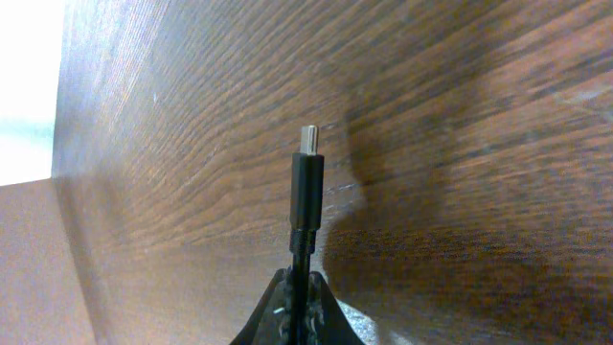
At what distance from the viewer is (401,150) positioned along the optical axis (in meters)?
0.07

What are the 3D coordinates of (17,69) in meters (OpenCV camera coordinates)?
(-0.341, -0.122, 0.368)

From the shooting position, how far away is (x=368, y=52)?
2.98 inches

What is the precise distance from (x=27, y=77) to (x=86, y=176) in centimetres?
14.6

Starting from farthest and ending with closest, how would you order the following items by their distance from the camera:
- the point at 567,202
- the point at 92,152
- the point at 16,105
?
the point at 16,105 > the point at 92,152 > the point at 567,202

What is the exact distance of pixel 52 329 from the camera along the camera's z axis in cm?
66.1

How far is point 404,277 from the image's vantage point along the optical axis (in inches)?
3.11

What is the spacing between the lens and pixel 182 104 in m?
0.16

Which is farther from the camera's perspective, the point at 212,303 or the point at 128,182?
the point at 128,182

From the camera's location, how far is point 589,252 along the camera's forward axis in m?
0.05

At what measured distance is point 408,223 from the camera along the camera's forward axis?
76 millimetres

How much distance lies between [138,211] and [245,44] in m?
0.19

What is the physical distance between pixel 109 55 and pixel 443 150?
0.834ft

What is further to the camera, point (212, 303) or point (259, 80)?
point (212, 303)

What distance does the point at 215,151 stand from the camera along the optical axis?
0.14m

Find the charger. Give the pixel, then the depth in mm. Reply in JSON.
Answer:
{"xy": [306, 192], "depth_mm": 77}

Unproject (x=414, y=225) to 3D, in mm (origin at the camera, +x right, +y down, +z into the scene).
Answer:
(27, 13, 75)

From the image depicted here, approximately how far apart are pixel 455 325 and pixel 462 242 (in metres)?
0.02
